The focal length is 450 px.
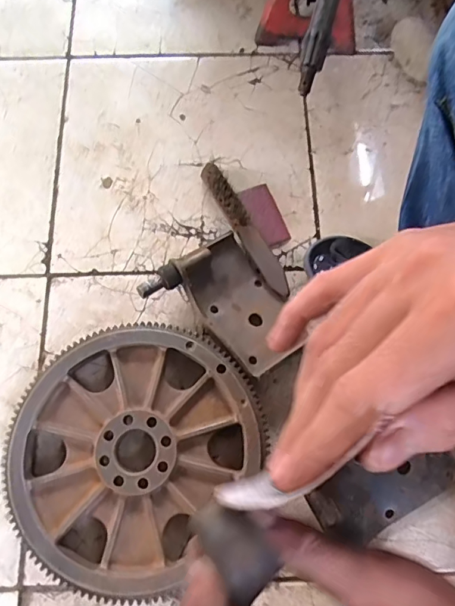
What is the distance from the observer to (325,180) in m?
0.72

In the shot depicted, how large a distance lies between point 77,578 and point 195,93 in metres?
0.71

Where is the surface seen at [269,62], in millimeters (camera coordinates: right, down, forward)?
(72, -411, 774)

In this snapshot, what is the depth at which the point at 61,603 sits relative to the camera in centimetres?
55.0

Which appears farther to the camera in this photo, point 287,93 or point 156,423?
point 287,93

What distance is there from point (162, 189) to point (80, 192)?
12.5 centimetres

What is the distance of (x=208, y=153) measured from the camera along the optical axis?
72.3 cm

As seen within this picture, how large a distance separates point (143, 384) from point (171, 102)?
1.544ft

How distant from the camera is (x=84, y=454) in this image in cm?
55.9

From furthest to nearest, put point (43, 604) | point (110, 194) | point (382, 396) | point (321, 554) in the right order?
point (110, 194) → point (43, 604) → point (321, 554) → point (382, 396)

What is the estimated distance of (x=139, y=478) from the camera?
549 millimetres

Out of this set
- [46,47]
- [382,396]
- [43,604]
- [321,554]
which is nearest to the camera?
[382,396]

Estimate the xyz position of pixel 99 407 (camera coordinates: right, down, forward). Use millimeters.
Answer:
(-162, 133, 576)

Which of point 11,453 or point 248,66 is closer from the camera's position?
point 11,453

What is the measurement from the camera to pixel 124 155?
28.43 inches

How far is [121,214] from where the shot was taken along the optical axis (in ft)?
2.27

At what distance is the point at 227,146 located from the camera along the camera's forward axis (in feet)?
2.36

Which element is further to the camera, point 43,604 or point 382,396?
point 43,604

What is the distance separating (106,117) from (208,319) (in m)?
0.39

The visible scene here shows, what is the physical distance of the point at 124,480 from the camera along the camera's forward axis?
548 mm

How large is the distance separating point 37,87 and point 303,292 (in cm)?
74.2

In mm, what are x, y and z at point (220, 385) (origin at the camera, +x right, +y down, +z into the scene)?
(-10, 106, 581)

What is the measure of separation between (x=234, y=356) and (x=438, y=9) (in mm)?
724
